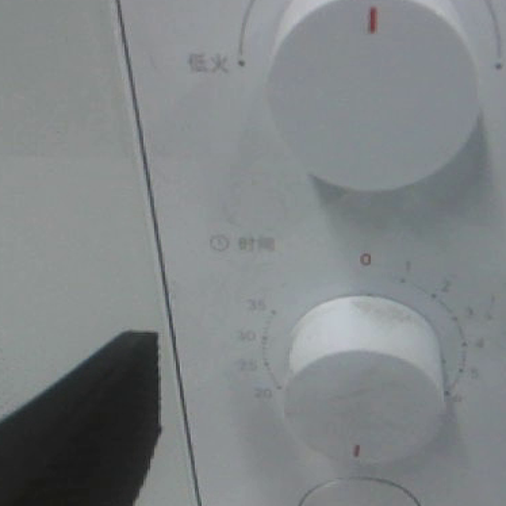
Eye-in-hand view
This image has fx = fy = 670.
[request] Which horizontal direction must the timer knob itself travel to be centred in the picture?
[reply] left
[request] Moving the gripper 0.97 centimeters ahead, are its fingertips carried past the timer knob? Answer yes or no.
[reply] No
